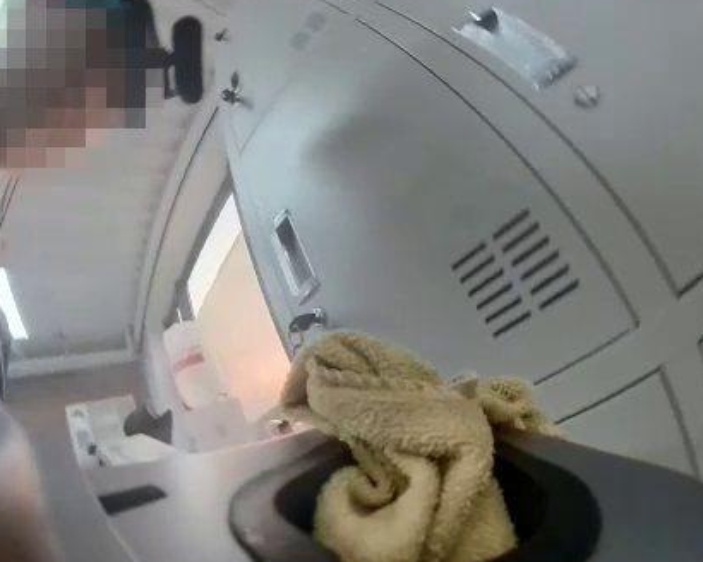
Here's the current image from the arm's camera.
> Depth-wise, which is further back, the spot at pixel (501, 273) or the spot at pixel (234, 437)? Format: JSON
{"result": "spot at pixel (234, 437)"}
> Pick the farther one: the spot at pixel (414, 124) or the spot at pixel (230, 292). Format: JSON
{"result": "spot at pixel (230, 292)"}
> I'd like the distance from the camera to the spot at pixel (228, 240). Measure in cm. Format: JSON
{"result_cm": 221.4}
